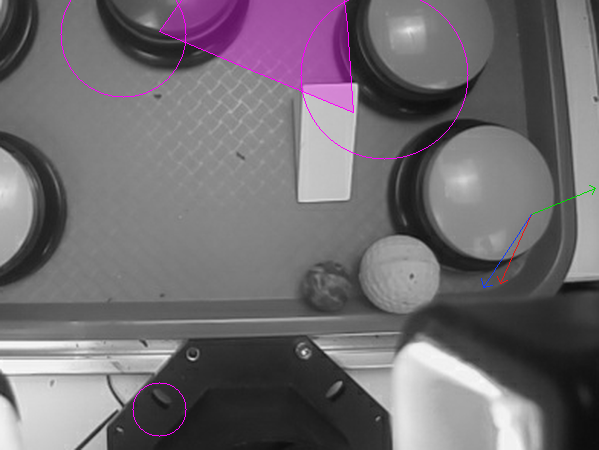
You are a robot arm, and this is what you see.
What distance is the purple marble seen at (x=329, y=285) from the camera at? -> I'd estimate 26.9 centimetres.
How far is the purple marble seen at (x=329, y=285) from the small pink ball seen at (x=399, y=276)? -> Somewhere around 3.5 centimetres.
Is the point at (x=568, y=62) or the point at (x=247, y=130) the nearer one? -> Going with the point at (x=247, y=130).
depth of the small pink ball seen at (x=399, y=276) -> Looks like 26.2 centimetres.
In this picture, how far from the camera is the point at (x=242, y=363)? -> About 26.4 centimetres from the camera.
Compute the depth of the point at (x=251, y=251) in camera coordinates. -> About 28.4 centimetres from the camera.
